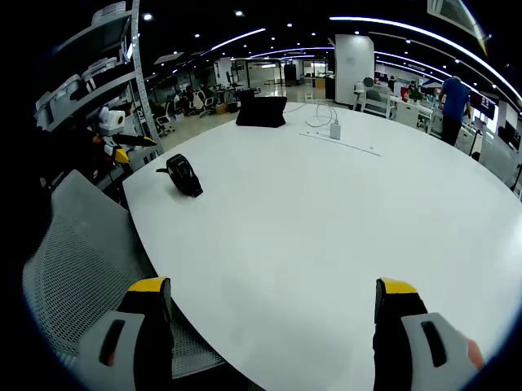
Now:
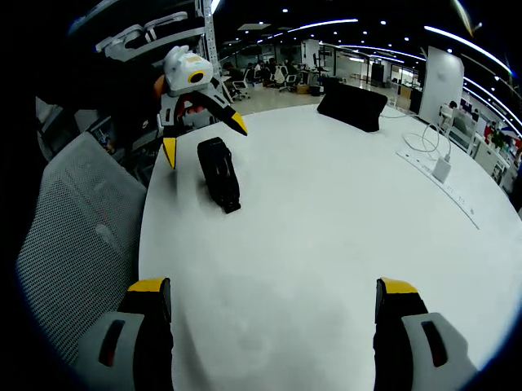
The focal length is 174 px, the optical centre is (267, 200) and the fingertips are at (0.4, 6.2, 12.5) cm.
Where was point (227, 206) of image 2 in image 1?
[195, 192]
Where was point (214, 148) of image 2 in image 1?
[178, 160]
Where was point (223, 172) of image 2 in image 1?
[187, 171]
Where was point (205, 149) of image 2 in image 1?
[173, 162]
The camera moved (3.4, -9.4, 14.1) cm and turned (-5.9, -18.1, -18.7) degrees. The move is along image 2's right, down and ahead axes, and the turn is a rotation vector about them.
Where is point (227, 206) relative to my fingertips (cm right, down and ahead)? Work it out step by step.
Same point in image 1: (195, 192)
Lens distortion: small
With the camera's turn undone = (195, 192) rotated by (5.9, 18.1, 18.7) degrees = (261, 162)
Parallax in y = 162 - 206 = -44 px
Pixels from centre = 162 - 200 = -38 px
Depth = (focal length × move down - pixels from centre × move ahead) / parallax = (174 × (-9.4) - (-38) × 14.1) / (-44) = (-1635.6 - (-535.8)) / (-44) = -1099.8 / (-44) = 25.0 cm
Right of the camera ≈ -6.0 cm
Down from the camera ≈ 0.8 cm
Offset = (right, down, depth) - fingertips = (-6.0, 0.8, 25.0) - (0.4, 6.2, 12.5) = (-6.4, -5.4, 12.5) cm
Between the fingers? no
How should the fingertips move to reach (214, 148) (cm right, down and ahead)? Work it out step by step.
Same point in image 1: (178, 160)
Lens distortion: too large to triangulate
Depth by eye ≈ 22.2 cm
Right of the camera ≈ -7.4 cm
Down from the camera ≈ -7.1 cm
Offset = (right, down, depth) - fingertips = (-7.4, -7.1, 22.2) - (0.4, 6.2, 12.5) = (-7.8, -13.3, 9.7) cm
Between the fingers? no
